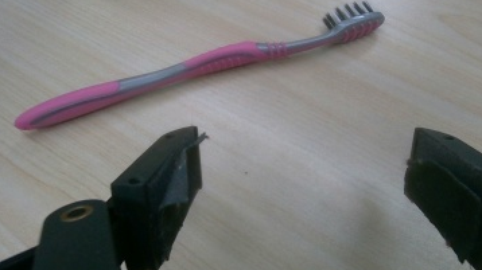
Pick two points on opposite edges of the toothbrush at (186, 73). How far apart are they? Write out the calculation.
True size: about 18.9 cm
Opposite edges: (17, 128), (380, 12)
Size in the image = sqrt((380 - 17)^2 + (128 - 12)^2) = 381 px
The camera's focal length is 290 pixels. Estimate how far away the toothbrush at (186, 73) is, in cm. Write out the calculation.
Distance = focal length * true size / size in the image = 290 * 18.9 / 381 = 14.4 cm
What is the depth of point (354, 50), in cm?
15.9
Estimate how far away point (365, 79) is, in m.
0.151
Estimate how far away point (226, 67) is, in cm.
15.1
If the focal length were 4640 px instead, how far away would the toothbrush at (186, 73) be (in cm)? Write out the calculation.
Distance = focal length * true size / size in the image = 4640 * 18.9 / 381 = 230.2 cm
